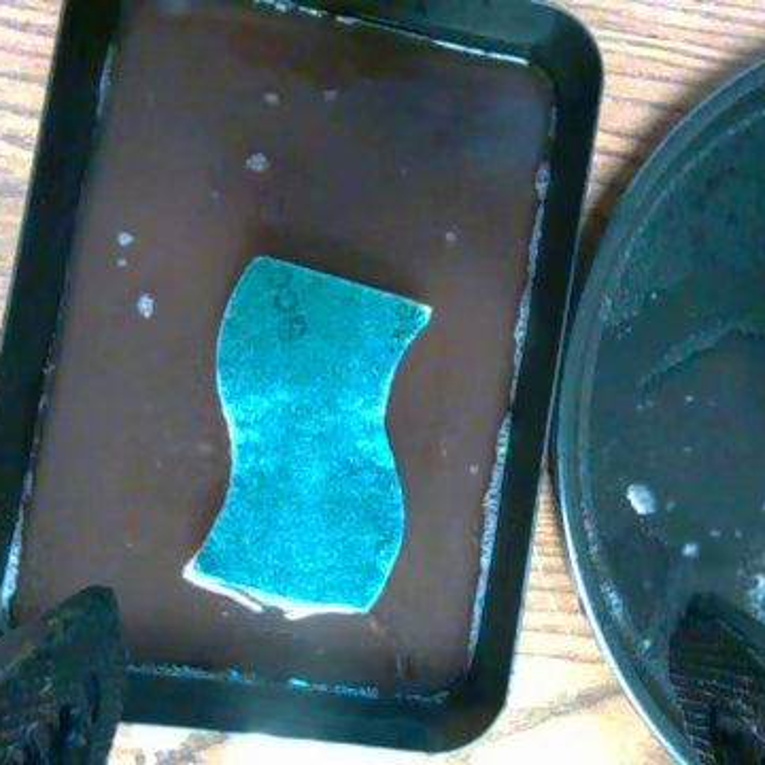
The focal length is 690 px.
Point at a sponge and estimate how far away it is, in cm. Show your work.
Pixel: (298, 553)
Edge pixels: (285, 612), (333, 277)
Span in the image = √((333 − 285)² + (612 − 277)²) = 338 px
True span ≈ 12.9 cm
Depth = focal length × true span / span in the image = 690 × 12.9 / 338 = 26.3 cm
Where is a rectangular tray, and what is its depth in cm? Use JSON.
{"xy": [525, 30], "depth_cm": 26.0}
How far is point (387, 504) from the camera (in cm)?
26.7
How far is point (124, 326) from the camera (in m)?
0.255
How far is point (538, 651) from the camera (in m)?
0.284
